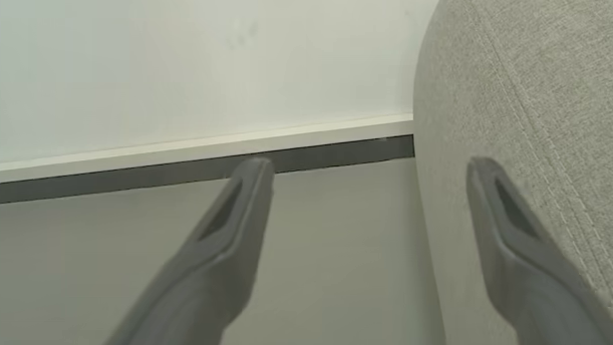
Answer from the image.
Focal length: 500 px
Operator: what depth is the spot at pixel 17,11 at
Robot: ~0.57 meters
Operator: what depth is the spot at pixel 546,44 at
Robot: ~0.22 meters
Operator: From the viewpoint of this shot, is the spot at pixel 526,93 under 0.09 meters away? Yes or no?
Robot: no
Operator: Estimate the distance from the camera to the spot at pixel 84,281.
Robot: ~0.65 meters
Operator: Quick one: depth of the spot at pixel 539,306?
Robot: ~0.07 meters
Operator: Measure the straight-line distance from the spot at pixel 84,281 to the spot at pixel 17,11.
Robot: ~0.32 meters
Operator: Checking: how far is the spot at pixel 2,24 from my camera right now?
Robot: ~0.58 meters
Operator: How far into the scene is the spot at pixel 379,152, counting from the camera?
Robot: ~0.63 meters
